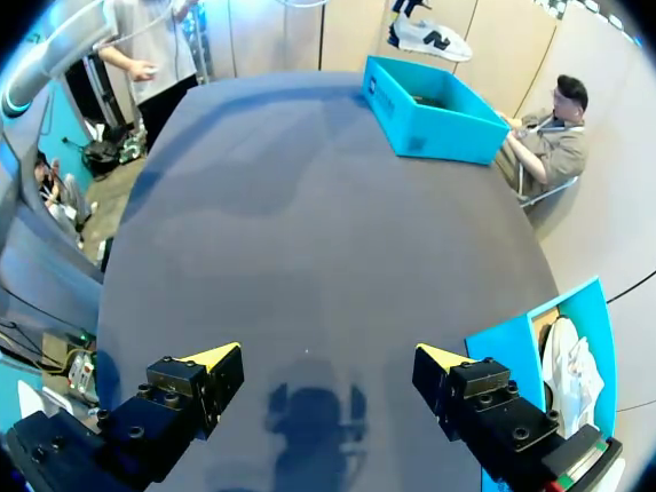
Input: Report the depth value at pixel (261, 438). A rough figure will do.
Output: 23 cm
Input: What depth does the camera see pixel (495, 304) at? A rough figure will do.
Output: 35 cm
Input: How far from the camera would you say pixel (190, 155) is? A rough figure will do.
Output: 49 cm
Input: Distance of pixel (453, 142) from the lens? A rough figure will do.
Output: 48 cm
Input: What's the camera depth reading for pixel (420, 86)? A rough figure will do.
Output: 66 cm
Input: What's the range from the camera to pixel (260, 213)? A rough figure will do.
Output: 41 cm
